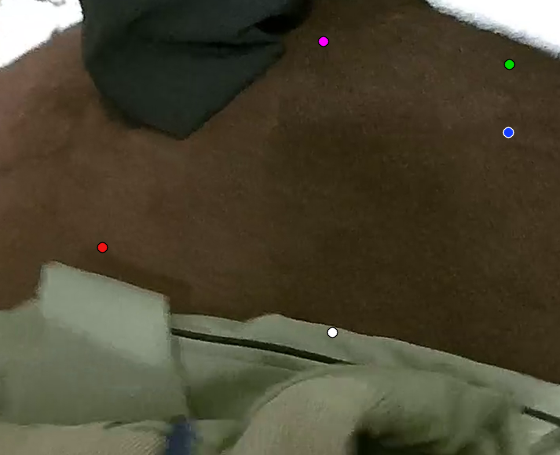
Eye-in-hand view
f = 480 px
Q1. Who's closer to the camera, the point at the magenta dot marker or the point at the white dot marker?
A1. I'd say the point at the white dot marker.

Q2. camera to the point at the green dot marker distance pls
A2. The depth is 24.7 cm.

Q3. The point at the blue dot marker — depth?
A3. I'd say 22.1 cm.

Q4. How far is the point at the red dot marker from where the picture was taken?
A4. Roughly 25.8 cm from the viewpoint.

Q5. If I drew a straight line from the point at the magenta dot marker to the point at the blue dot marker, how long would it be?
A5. The distance is about 13.9 cm.

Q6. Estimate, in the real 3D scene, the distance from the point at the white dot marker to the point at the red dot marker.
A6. Roughly 14.6 cm in a straight line.

